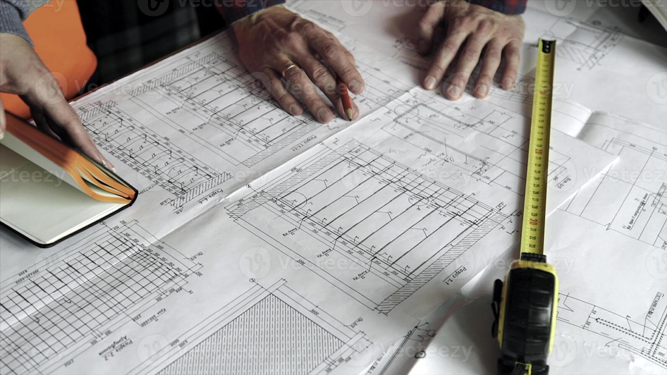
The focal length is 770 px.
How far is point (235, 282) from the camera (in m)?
0.694
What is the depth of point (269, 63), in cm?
93.5
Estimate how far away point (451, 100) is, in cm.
90.4
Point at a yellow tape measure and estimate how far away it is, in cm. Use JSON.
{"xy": [539, 151], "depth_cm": 81.5}
